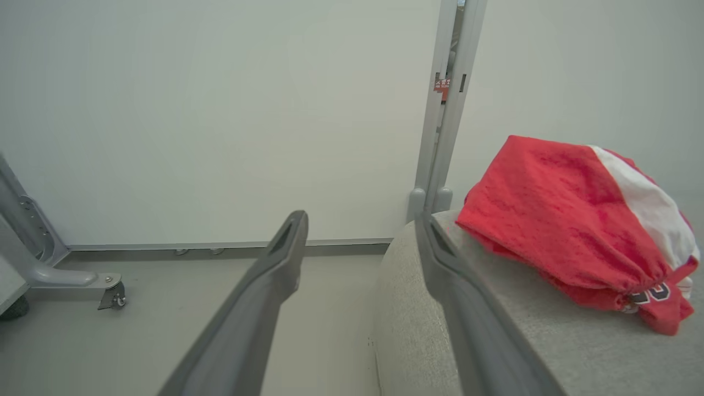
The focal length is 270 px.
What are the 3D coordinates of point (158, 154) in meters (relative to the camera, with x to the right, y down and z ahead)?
(-0.408, -0.091, 0.564)

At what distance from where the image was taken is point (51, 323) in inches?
22.24

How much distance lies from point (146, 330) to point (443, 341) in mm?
625

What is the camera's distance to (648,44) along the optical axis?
488 mm

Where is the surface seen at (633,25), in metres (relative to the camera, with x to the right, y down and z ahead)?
(0.532, -0.326, 0.474)

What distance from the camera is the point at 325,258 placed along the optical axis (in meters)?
0.74

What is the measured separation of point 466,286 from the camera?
76mm

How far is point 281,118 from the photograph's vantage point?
1.794 feet

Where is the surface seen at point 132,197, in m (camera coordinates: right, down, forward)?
(-0.501, -0.001, 0.607)

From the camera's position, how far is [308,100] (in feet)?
1.75

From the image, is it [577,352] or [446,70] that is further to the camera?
[446,70]

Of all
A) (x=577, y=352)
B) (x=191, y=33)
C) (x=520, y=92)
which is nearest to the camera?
(x=577, y=352)

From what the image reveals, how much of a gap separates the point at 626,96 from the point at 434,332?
667mm

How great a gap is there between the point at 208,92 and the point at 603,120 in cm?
82.3

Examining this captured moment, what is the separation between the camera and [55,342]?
530 mm

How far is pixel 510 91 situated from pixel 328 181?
424 mm

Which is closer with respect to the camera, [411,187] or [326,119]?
[326,119]

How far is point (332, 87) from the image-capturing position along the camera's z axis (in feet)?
1.72

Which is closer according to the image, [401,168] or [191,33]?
[191,33]

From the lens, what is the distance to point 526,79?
0.53 metres

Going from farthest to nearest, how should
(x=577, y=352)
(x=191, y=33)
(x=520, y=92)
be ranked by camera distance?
(x=520, y=92) > (x=191, y=33) > (x=577, y=352)

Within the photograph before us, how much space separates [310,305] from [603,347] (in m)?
0.52

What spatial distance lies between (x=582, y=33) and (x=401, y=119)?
1.207 feet
